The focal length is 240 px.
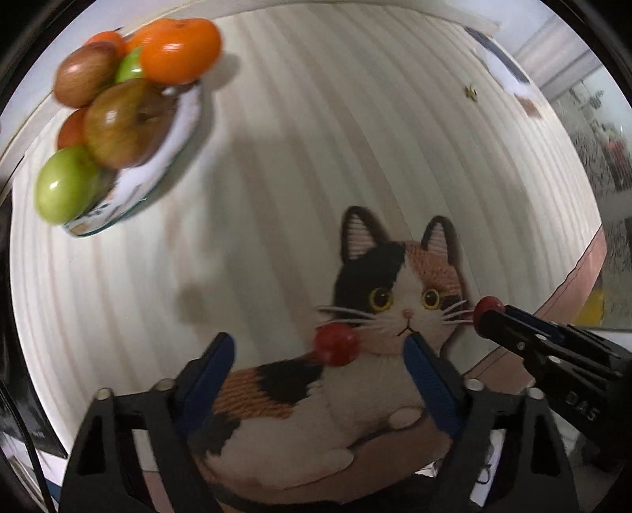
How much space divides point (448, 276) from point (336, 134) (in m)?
0.14

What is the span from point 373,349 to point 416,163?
0.474 ft

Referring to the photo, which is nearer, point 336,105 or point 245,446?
point 245,446

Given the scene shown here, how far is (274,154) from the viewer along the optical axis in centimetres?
15.6

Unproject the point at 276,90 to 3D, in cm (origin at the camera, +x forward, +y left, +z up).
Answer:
(16.1, 3.5, 14.8)

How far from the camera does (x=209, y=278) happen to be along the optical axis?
144mm

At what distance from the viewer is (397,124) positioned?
17.0 cm

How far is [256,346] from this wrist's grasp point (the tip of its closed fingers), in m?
0.04

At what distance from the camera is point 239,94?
6.21 inches

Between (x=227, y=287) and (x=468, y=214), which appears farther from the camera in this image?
(x=468, y=214)

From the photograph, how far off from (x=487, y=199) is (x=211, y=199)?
0.23 metres

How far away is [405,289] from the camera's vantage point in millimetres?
158

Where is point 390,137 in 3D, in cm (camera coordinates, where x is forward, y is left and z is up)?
(16.8, -5.8, 10.5)

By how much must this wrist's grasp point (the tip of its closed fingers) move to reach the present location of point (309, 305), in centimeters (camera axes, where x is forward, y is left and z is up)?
(2.0, 0.5, 1.1)

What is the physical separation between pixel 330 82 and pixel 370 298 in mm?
186

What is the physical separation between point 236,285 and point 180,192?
80 millimetres

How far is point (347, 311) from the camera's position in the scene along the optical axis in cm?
15.2

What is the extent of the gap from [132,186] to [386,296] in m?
0.20

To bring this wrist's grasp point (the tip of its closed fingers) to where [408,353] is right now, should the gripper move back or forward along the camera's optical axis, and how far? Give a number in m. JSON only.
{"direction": "back", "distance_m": 0.030}

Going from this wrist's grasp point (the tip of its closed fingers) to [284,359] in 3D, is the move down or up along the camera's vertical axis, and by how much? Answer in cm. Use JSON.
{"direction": "down", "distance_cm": 2.4}

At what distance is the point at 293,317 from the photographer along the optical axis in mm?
148

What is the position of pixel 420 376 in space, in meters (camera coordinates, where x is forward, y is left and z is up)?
(0.087, -0.043, -0.045)

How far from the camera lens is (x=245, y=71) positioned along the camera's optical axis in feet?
0.53

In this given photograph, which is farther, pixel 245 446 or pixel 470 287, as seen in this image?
pixel 470 287

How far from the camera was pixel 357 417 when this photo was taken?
0.15 meters
